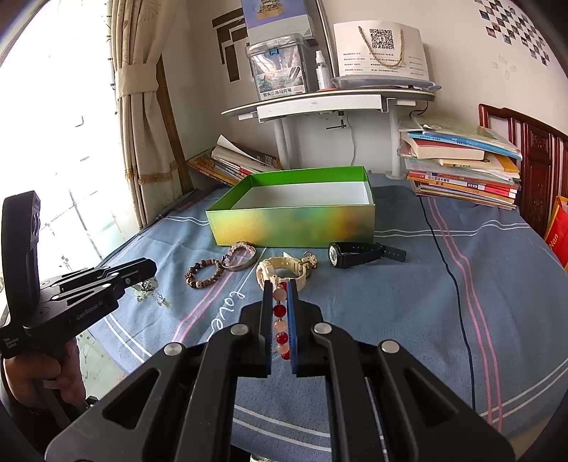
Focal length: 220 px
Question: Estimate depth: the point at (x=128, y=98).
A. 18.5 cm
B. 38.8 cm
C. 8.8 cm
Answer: B

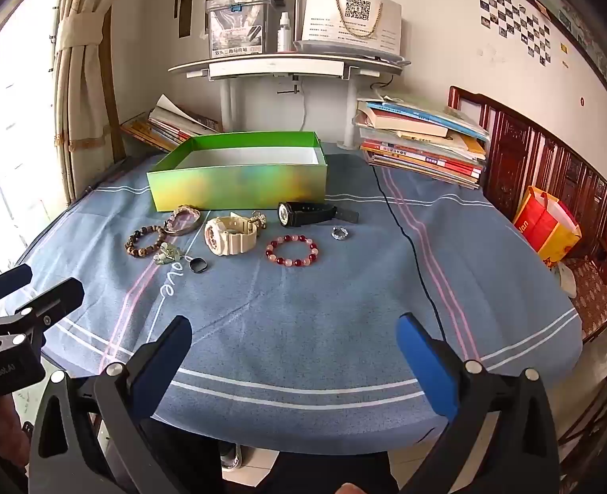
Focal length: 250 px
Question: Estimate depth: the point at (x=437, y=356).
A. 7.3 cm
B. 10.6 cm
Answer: A

